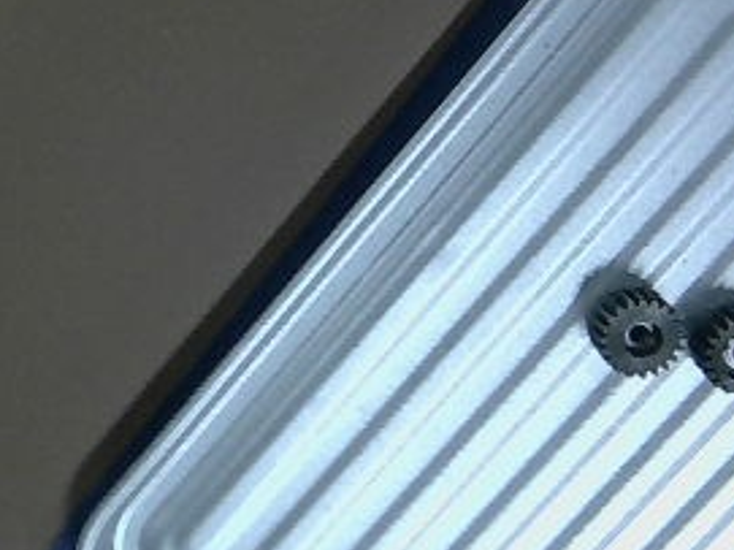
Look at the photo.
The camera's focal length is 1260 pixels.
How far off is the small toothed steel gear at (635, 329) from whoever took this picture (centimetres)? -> 31.9 centimetres or so.
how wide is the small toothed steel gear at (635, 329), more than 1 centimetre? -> yes
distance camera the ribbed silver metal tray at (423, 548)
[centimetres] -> Estimated at 33.9 centimetres.
